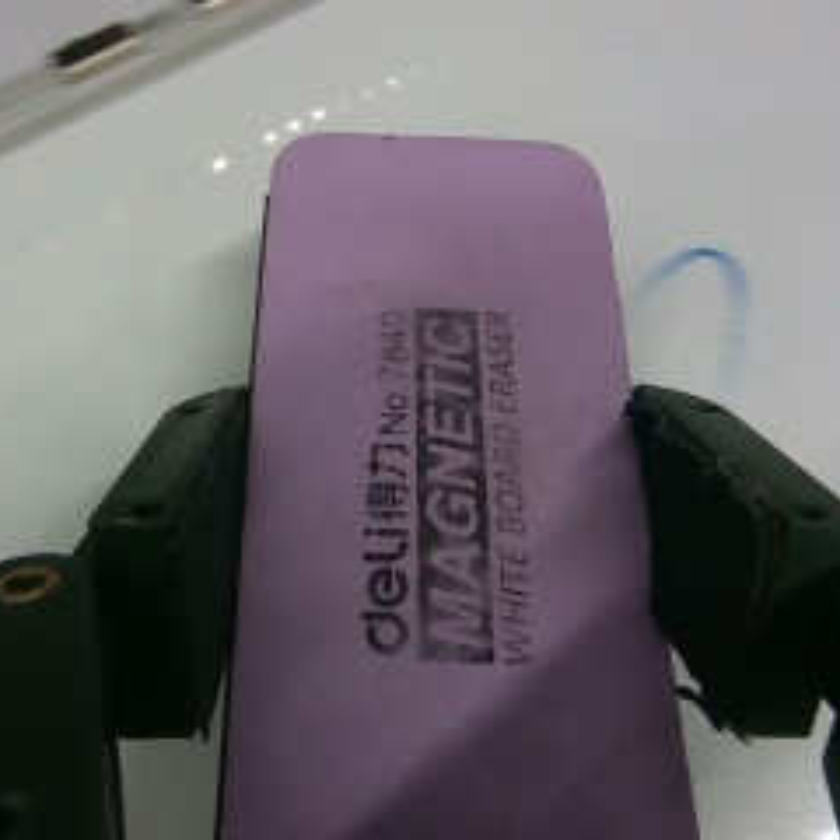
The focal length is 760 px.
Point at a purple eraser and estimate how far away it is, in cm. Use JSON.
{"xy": [453, 701], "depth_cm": 7.6}
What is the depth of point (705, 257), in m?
0.144
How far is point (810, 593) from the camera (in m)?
0.066
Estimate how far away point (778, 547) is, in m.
0.065
